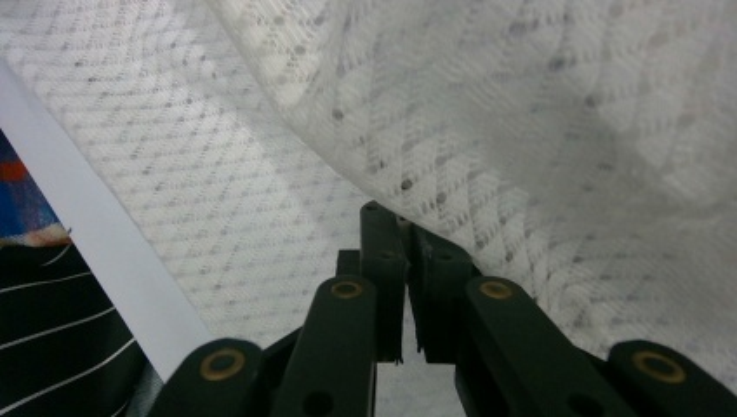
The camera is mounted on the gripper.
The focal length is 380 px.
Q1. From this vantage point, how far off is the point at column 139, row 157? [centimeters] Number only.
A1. 13.9

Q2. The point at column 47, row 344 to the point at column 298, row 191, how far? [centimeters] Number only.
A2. 15.3

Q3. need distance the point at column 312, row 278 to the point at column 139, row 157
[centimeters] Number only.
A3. 8.0

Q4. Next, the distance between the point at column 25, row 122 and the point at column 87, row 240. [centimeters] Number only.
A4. 5.5

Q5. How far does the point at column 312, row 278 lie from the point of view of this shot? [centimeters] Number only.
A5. 12.4

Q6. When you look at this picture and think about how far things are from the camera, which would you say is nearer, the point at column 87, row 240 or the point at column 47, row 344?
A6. point at column 87, row 240

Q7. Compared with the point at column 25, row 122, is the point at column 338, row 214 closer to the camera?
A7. yes

